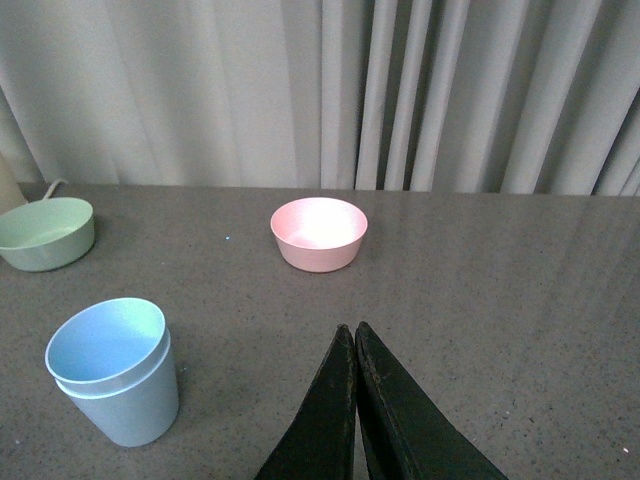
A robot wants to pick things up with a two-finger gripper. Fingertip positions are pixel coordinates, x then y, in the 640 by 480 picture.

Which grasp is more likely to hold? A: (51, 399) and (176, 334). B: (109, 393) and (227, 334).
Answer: A

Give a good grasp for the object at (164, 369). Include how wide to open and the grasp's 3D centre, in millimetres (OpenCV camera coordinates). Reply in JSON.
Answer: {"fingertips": [[48, 395], [179, 336]], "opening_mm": 90, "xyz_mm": [-146, 86, 287]}

